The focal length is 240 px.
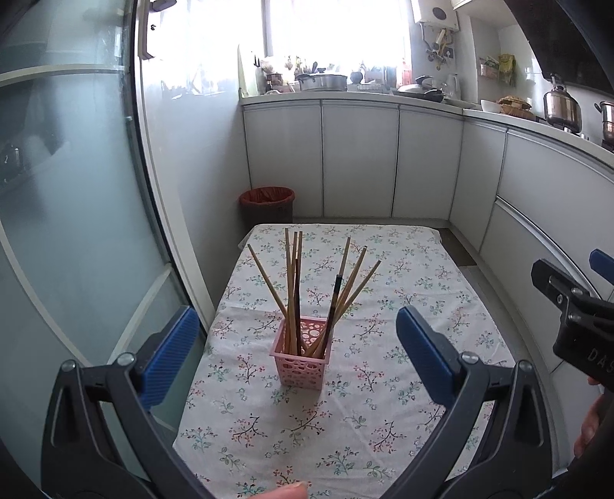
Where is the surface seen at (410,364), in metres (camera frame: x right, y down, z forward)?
(0.197, 0.212, 0.334)

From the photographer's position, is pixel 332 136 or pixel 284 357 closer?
pixel 284 357

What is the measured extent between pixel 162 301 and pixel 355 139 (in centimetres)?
108.7

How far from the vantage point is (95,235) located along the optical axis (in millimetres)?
225

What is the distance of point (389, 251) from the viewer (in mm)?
622

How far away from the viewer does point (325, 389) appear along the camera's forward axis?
0.317 m

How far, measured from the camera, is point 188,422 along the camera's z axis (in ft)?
0.830

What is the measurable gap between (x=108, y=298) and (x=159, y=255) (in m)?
0.150

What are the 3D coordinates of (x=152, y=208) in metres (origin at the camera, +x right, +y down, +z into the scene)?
(-0.243, -0.056, 0.343)

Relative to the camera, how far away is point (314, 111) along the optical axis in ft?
3.370

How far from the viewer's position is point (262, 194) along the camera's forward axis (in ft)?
3.939

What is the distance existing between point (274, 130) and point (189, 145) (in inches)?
22.81

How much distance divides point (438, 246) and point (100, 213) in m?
0.791

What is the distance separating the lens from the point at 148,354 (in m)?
0.068

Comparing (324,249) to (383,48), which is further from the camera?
(383,48)

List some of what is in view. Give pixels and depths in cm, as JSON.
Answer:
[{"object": "pink perforated basket", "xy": [301, 361], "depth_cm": 27.7}]

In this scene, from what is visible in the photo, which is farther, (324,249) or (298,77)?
(298,77)

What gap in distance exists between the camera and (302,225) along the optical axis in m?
0.751
